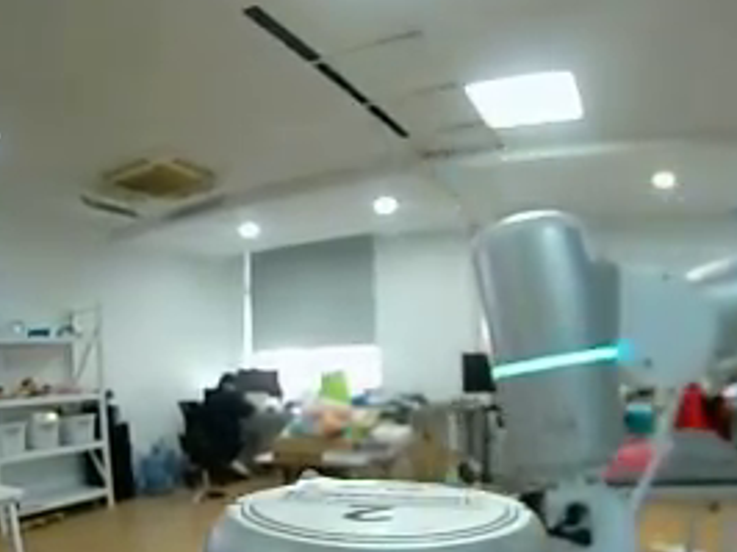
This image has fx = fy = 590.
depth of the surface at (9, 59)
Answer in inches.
That's 92.2 in.

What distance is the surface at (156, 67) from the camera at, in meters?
Its depth is about 2.740 m.

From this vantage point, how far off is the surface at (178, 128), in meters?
3.481 m.

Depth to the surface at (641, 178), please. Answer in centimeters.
It's 427.9 cm away.

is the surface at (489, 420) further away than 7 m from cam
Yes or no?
no

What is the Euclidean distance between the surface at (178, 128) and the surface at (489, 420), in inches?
134.1 in

